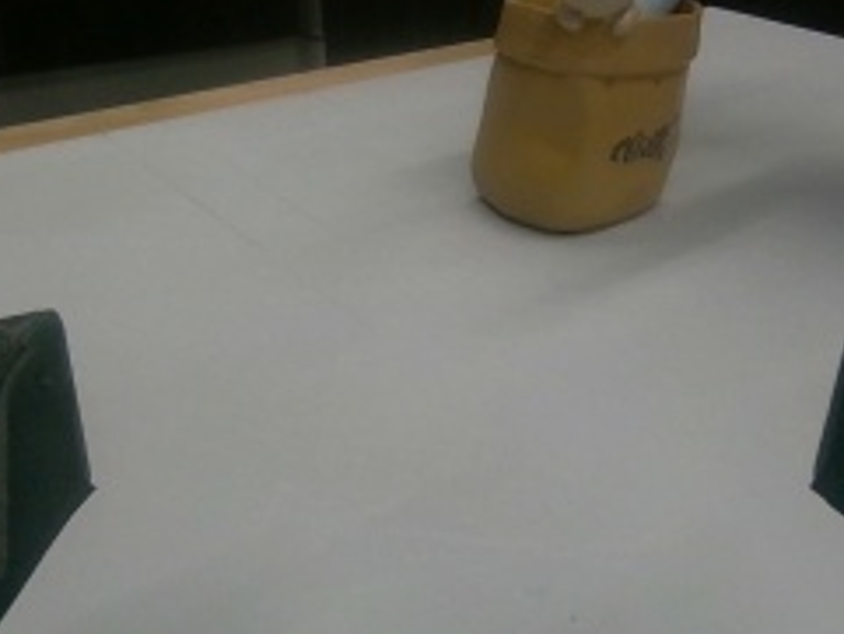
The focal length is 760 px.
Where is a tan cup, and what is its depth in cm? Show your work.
Position in the image: (579, 120)
Endpoints: (560, 228), (600, 22)
Apparent size = sqrt((600 - 560)^2 + (228 - 22)^2) = 210 px
Real size: about 7.2 cm
Distance = focal length * real size / apparent size = 760 * 7.2 / 210 = 26.1 cm
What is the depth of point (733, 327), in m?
0.248
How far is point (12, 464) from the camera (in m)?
0.077
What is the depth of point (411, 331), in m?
0.242
